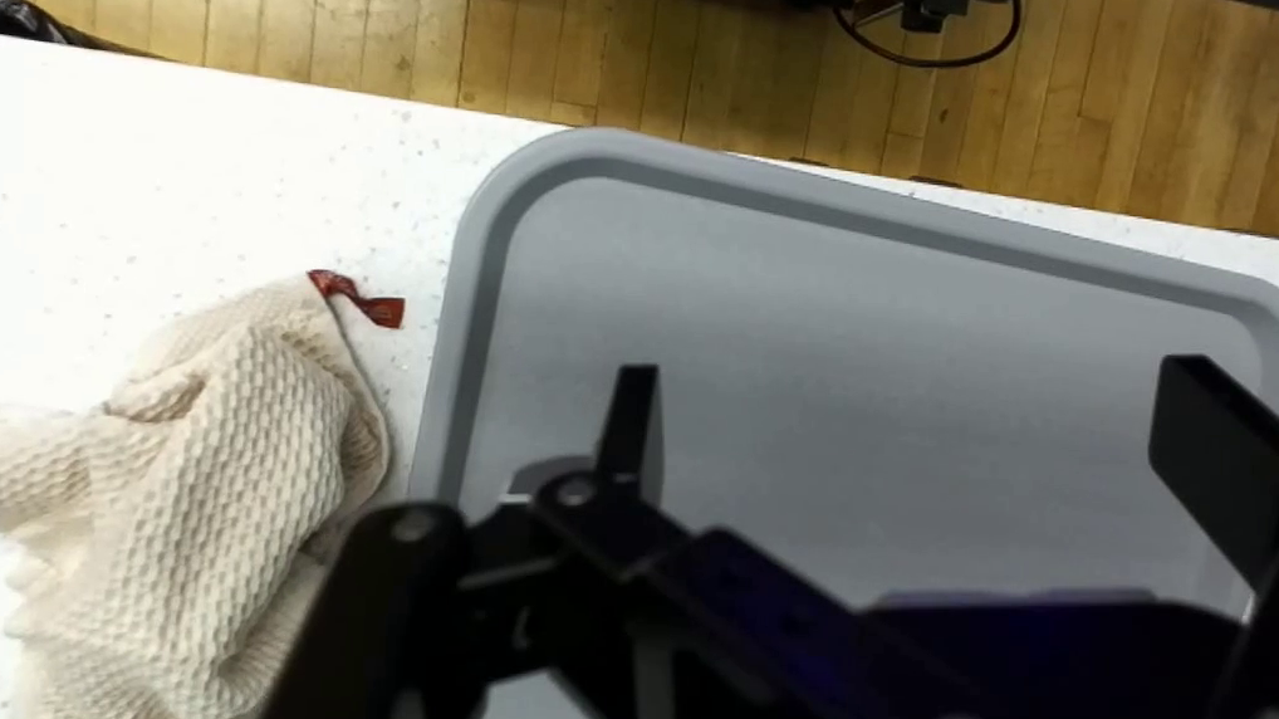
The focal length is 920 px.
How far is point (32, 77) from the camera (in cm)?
32.4
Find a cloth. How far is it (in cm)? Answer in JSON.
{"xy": [171, 497], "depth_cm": 28.4}
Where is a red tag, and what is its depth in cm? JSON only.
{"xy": [383, 308], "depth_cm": 36.2}
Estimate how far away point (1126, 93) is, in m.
1.370
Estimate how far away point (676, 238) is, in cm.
38.3
